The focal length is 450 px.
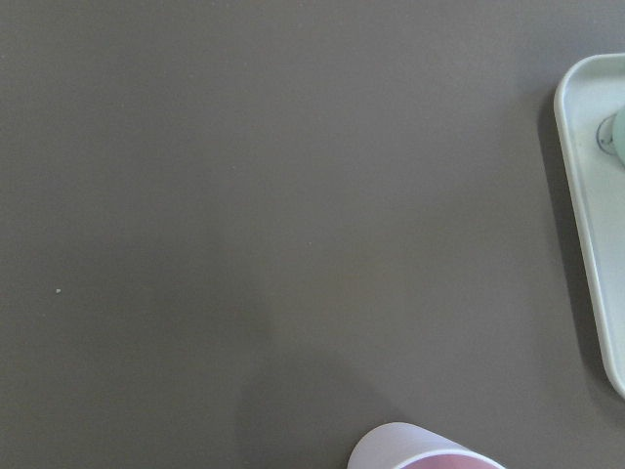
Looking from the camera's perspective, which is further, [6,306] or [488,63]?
[488,63]

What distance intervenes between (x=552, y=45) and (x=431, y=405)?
9.88 inches

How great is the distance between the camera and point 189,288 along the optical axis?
267 mm

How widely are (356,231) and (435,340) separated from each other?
0.265 feet

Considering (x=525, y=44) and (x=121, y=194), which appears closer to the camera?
(x=121, y=194)

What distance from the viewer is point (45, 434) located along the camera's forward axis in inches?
9.85

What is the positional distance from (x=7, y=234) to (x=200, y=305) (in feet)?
0.394

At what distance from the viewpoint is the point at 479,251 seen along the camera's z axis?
0.283 meters

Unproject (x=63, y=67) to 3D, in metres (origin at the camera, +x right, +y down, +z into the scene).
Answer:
(-0.154, -0.105, 0.281)

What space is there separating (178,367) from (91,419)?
0.054m

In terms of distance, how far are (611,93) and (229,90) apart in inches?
9.98

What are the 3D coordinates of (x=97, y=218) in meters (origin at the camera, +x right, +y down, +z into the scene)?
(-0.128, -0.011, 0.269)

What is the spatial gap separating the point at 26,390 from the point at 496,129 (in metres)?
0.323

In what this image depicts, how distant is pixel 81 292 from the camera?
263 mm

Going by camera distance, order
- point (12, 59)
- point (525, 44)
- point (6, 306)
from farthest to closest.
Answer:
1. point (525, 44)
2. point (12, 59)
3. point (6, 306)

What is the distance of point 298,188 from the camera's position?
0.281 m

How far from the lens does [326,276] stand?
0.899 ft

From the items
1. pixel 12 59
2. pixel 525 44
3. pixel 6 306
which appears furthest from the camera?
pixel 525 44

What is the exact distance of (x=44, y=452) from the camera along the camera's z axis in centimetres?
24.9

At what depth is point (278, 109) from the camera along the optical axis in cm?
28.7

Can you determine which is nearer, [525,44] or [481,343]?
[481,343]

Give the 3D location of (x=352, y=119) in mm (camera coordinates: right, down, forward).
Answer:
(25, -75, 290)

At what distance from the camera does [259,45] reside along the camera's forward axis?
11.51 inches
